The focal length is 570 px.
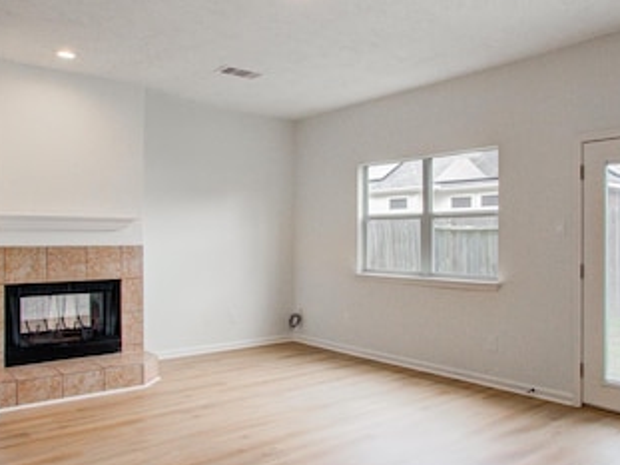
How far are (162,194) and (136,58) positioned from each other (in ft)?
5.56

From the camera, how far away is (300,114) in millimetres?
6928

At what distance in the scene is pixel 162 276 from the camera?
614 cm

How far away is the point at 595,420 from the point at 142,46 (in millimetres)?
4351

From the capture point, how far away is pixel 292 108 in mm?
6616

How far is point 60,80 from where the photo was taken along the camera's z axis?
5135 mm

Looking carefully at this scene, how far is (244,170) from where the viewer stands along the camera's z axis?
6790 mm

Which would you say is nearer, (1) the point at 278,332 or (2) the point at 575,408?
(2) the point at 575,408

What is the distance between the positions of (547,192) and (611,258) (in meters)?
0.73

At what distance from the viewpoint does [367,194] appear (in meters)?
6.42

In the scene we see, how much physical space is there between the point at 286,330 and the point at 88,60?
12.5 ft

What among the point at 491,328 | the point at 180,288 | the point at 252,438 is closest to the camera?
the point at 252,438

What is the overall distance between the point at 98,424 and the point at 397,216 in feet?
11.4

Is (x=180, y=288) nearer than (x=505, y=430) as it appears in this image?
No

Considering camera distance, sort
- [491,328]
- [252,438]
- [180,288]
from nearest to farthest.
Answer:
[252,438], [491,328], [180,288]

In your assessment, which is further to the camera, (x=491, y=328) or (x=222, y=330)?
(x=222, y=330)

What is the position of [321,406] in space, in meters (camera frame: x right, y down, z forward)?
(0.10, 1.33, 4.37)

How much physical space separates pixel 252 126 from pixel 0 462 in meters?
4.48

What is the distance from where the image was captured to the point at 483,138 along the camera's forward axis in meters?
5.02

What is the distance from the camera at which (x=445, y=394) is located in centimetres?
468

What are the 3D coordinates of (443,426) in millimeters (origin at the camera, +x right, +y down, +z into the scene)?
(927, 1332, 3873)

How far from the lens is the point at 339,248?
6602 millimetres

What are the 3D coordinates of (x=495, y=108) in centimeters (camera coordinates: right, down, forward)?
(162, -107, 491)
